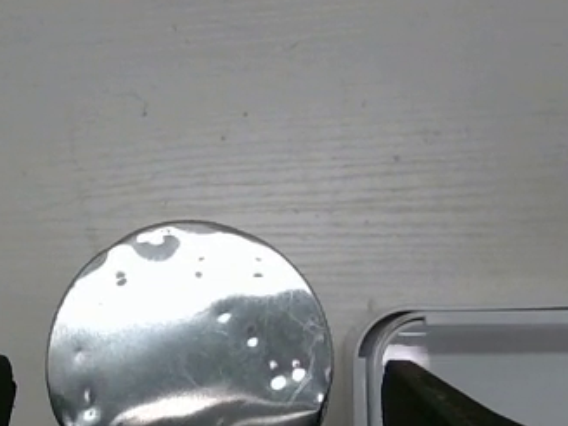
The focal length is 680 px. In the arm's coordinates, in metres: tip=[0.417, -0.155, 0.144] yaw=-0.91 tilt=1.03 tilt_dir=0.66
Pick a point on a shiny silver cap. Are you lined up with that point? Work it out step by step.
Shiny silver cap: at (189, 359)
Spot straight below the gripper: (192, 374)
Offset right in the image ≈ 0.000 m
Offset up in the image ≈ 0.002 m
Image right, in the arm's axes = (cos(yaw), sin(yaw)) = (cos(-0.91), sin(-0.91)) = (0.614, -0.790)
Image up, in the arm's axes = (-sin(yaw), cos(yaw)) = (0.790, 0.614)
Move = offset right × image right + offset up × image up = 0.000 × (0.614, -0.790) + 0.002 × (0.790, 0.614) = (0.002, 0.001) m
New position = tip + move = (0.417, -0.155) + (0.002, 0.001) = (0.419, -0.154) m
Distance to move = √(0.002² + 0.001²) = 0.002 m
Lined up (within 0.02 m)? 0.002 < 0.02, so yes
